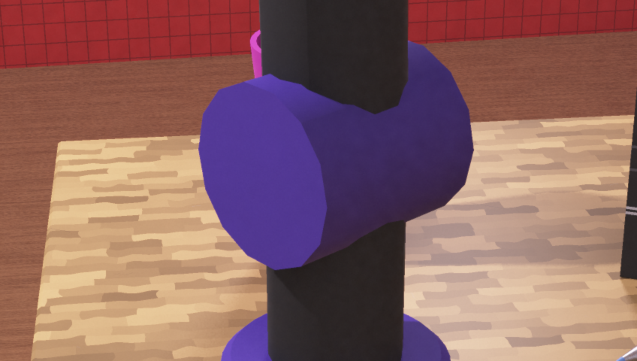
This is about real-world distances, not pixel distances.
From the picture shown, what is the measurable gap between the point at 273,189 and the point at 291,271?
0.132 ft

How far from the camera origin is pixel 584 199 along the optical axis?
79.7 centimetres

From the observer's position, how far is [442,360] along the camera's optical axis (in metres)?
0.57

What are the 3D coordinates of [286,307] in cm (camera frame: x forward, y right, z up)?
(55.0, -1.2, -4.8)

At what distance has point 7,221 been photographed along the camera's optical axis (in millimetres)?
2904

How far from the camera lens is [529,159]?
33.46 inches

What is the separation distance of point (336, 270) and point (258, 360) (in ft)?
0.20

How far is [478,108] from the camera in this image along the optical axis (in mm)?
3482

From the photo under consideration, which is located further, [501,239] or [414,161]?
[501,239]

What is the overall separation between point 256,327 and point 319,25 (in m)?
0.15

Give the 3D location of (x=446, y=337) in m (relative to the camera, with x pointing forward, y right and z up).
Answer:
(0.659, 0.058, -0.071)

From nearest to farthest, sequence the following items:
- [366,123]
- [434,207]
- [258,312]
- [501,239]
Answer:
1. [366,123]
2. [434,207]
3. [258,312]
4. [501,239]

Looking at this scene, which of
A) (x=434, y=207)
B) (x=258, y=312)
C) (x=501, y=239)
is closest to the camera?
(x=434, y=207)

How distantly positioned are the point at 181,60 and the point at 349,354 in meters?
3.31

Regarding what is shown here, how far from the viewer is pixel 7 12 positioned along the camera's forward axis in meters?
3.70

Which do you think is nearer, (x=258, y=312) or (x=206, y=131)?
(x=206, y=131)

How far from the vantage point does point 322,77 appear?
1.660ft

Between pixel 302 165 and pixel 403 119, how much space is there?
4.5 cm

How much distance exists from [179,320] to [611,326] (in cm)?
20.0

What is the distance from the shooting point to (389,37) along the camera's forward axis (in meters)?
0.51

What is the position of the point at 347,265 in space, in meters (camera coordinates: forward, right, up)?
(0.534, 0.011, -0.031)

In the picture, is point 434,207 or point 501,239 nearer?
point 434,207

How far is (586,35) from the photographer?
13.128ft
